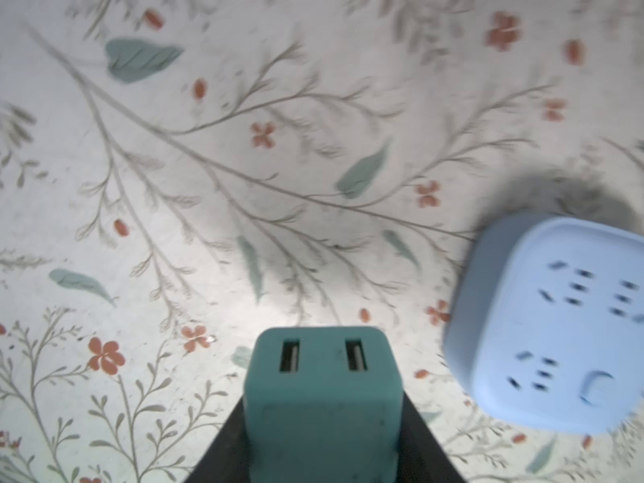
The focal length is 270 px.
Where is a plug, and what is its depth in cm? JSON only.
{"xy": [323, 384], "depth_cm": 6.8}
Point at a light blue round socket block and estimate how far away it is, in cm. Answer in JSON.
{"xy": [567, 309], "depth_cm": 12.6}
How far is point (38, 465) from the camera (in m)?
0.15
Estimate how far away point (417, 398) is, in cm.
16.2
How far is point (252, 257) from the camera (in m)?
0.14
